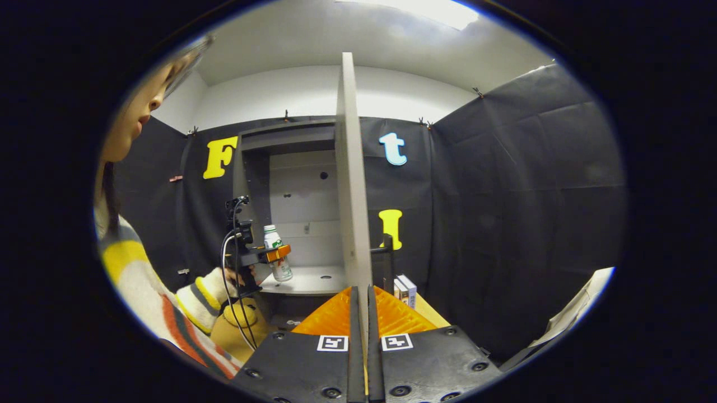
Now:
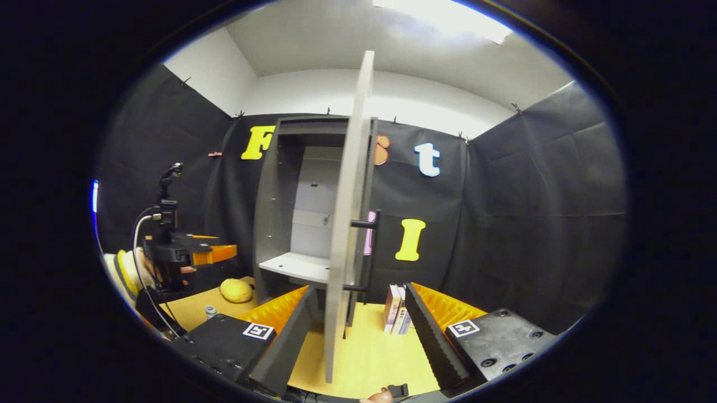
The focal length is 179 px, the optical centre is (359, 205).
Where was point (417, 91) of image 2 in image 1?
[372, 82]
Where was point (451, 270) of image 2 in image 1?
[435, 253]
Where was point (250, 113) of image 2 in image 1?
[204, 128]
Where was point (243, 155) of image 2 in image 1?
[205, 175]
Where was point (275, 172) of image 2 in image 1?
[246, 188]
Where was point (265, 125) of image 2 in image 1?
[223, 138]
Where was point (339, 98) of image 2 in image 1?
[296, 99]
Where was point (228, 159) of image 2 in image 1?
[190, 182]
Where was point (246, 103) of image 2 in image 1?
[198, 117]
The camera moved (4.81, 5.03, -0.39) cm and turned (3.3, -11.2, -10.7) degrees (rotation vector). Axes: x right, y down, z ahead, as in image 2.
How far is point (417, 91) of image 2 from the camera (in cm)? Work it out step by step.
Match in image 1: (372, 82)
Lens distortion: too large to triangulate
Depth ≈ 109.5 cm
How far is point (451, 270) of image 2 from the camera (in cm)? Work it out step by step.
Match in image 1: (435, 253)
Lens distortion: too large to triangulate
Depth ≈ 90.6 cm
